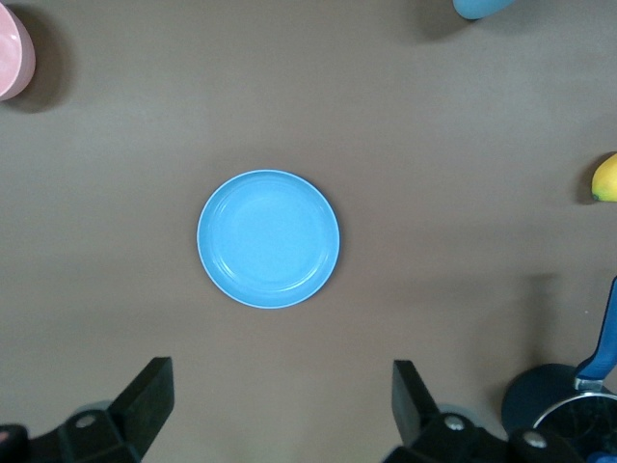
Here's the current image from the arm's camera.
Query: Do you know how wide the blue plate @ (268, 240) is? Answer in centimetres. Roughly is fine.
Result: 20
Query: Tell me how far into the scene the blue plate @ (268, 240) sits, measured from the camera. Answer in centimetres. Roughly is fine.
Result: 54
